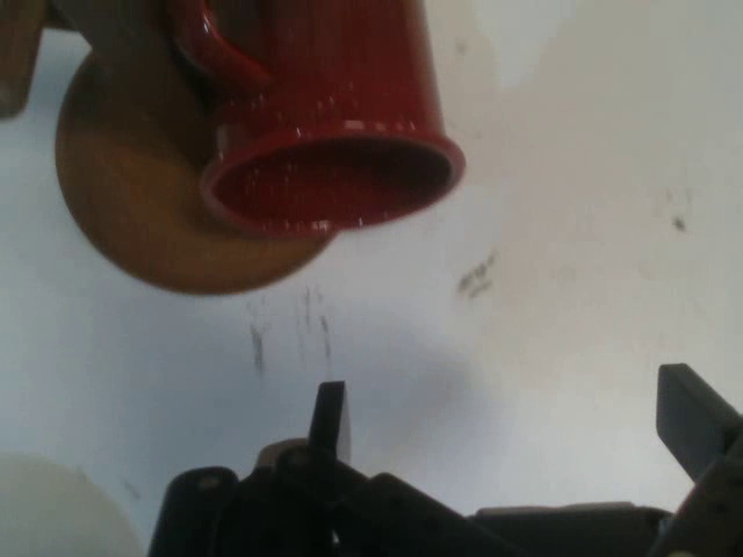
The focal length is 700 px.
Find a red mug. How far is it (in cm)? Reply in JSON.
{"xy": [300, 161], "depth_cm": 32.4}
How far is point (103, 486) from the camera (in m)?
0.337
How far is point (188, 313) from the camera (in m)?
0.351
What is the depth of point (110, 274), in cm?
35.3
